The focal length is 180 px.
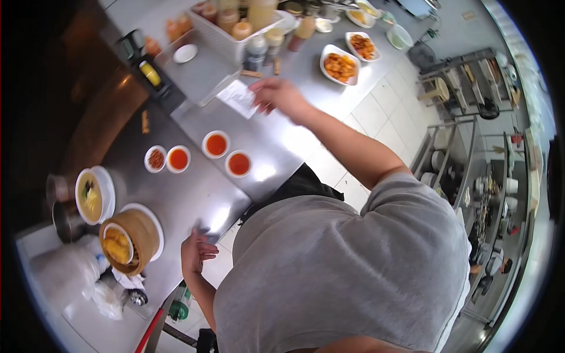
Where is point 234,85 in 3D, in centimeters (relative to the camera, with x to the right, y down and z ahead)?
(-14.7, -28.0, 46.0)

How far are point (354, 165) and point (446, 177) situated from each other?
1.714 m

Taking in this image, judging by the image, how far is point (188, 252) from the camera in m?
0.379

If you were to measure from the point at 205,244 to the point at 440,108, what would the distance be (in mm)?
3186

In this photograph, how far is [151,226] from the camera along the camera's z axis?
404 mm

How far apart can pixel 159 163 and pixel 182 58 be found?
331mm

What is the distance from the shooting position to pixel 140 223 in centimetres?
34.8

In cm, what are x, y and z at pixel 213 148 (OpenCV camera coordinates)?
(-19.0, -8.8, 45.1)

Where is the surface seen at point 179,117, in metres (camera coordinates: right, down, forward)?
(-0.306, -0.182, 0.434)

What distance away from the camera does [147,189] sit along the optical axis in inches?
47.18

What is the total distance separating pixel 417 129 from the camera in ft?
5.731

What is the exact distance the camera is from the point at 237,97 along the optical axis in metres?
0.473

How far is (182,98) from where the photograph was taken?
399 millimetres

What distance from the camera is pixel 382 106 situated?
1618mm

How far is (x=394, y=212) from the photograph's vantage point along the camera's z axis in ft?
0.484
